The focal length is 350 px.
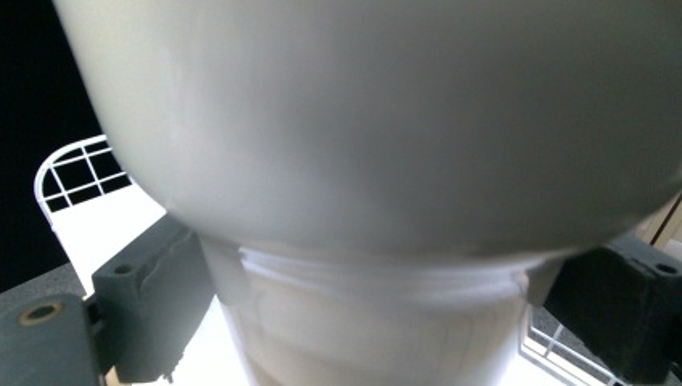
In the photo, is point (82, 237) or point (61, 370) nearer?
point (61, 370)

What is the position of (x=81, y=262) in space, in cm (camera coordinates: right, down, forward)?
(-18.2, 5.0, 24.4)

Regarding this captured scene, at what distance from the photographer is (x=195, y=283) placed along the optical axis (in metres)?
0.079

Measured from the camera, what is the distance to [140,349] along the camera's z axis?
66 mm

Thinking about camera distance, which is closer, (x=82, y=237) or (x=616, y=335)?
(x=616, y=335)

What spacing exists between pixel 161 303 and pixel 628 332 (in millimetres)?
91

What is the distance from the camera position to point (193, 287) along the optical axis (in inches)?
3.06

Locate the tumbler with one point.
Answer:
(362,121)

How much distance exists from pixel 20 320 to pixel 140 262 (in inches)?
0.76

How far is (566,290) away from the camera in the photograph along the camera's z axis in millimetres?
78

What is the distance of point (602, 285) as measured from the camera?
0.231 ft

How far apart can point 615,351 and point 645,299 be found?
0.53 inches

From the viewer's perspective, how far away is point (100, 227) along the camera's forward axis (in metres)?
0.281

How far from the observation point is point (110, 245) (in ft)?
0.860

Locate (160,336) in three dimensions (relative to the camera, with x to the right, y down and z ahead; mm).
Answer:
(-36, 29, 69)

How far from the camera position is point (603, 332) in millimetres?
71
